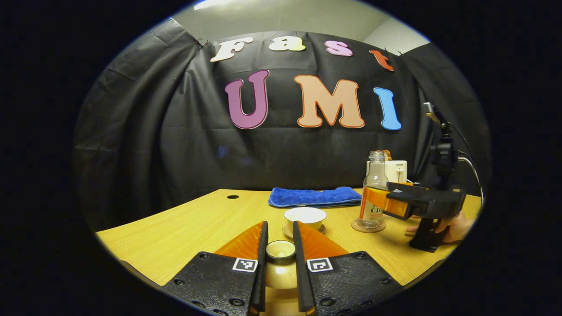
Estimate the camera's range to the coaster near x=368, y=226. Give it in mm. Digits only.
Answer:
234
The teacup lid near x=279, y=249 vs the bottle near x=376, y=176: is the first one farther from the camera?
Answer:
no
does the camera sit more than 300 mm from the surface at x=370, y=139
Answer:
yes
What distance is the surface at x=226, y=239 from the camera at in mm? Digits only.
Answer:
227
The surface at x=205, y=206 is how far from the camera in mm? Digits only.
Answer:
417
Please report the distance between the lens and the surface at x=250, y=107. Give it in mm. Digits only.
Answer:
636
